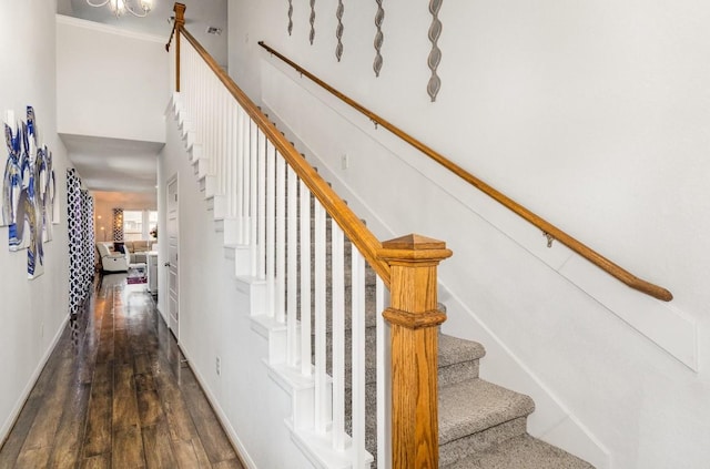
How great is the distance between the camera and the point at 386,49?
275cm

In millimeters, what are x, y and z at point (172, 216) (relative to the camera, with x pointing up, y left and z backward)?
(202, 2074, -4621)

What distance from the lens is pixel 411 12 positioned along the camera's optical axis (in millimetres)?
2520

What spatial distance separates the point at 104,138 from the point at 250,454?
4050 millimetres

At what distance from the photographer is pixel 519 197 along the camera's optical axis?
197 centimetres

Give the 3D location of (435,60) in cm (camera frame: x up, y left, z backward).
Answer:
(101, -47, -236)

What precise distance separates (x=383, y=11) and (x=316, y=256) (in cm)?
212

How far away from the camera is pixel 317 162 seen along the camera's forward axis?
11.5ft

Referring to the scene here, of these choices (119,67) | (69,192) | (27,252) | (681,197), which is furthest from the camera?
(69,192)

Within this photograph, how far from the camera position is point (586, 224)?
170 centimetres

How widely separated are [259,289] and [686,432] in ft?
5.72

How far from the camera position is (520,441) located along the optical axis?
1.80 meters

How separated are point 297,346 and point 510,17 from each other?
185cm

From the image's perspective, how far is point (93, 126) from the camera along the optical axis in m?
4.51

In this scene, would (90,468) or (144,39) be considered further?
(144,39)

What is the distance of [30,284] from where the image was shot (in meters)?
3.08

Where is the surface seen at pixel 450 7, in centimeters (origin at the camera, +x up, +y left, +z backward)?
(127, -54, -227)

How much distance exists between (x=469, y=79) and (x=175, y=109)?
3043 mm

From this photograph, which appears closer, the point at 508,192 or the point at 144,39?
the point at 508,192

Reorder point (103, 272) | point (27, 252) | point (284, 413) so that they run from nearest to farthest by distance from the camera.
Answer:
point (284, 413), point (27, 252), point (103, 272)

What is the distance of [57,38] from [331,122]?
131 inches

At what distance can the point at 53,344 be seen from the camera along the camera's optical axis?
4.09 meters

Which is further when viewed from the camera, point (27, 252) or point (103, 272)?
point (103, 272)
